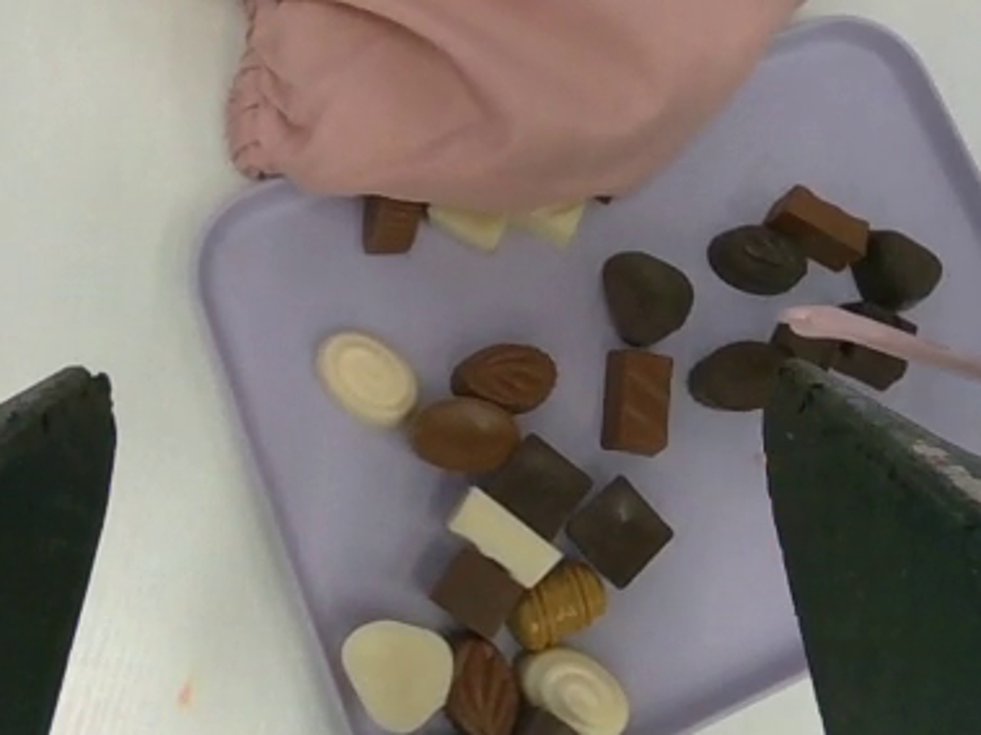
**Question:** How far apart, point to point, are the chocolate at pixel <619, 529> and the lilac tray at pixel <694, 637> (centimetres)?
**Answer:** Estimated: 5.0 centimetres.

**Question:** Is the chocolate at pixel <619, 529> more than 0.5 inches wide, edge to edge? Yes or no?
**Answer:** yes

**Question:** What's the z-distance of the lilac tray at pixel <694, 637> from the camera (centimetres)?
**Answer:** 37.9 centimetres from the camera.

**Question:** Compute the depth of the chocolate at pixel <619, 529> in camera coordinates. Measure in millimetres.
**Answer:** 368 millimetres.

